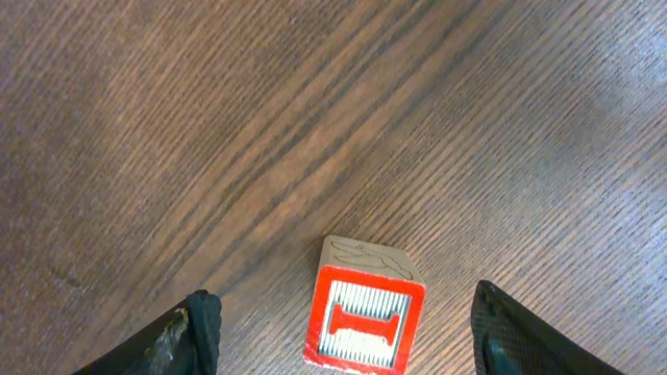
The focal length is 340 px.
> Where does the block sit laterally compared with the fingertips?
0.011 m to the right.
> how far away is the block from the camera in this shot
Approx. 0.093 m.
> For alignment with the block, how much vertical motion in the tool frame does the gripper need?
0.005 m up.
